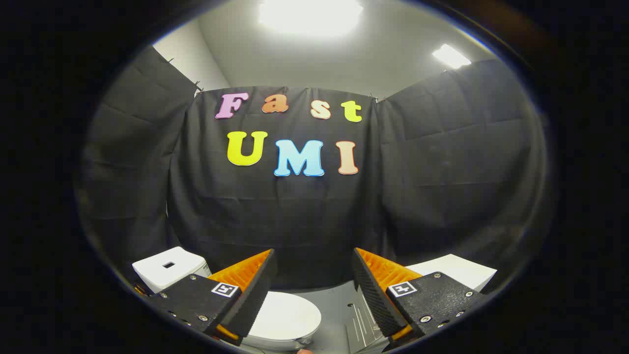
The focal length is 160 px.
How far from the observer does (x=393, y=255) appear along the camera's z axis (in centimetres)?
103.1

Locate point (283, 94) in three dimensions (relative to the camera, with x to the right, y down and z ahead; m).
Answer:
(-0.347, -1.003, 1.324)

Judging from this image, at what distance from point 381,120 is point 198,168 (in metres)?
1.67

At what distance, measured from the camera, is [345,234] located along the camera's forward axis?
119.2 centimetres

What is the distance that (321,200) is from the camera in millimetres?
1177

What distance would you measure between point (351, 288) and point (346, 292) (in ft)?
0.26

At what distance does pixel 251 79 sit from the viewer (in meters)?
2.32

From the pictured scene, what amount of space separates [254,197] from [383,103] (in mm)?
1533

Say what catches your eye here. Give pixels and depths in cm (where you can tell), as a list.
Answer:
- white box (459, 270)
- tank (167, 268)
- toilet (282, 319)
- grey floor (339, 300): 94.1 cm

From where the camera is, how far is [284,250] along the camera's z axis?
1.06 metres

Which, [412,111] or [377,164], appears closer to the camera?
[412,111]

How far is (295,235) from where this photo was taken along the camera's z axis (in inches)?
43.06

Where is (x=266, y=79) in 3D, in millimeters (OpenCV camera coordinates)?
(-999, -2256, 2329)

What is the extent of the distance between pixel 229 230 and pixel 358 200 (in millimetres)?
1032

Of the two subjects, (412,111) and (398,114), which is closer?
(412,111)

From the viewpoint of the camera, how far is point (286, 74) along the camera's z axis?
2.23m

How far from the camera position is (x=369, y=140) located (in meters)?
1.36
